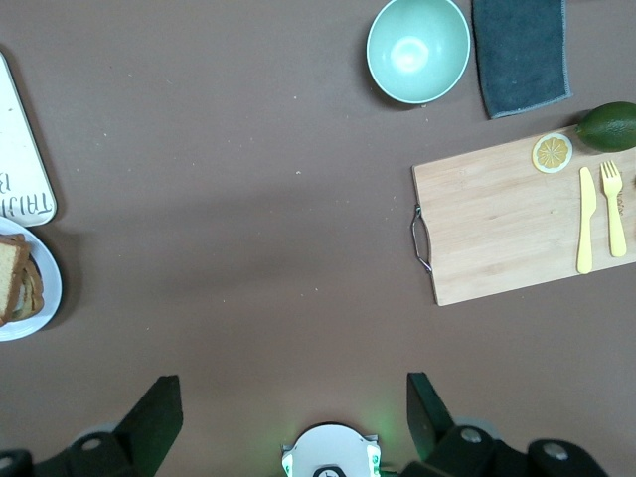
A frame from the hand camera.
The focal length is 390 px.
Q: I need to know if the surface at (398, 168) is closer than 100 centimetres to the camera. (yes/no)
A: yes
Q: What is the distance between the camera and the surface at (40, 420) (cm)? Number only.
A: 71.5
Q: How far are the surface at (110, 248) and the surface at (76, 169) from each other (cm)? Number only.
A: 13.2
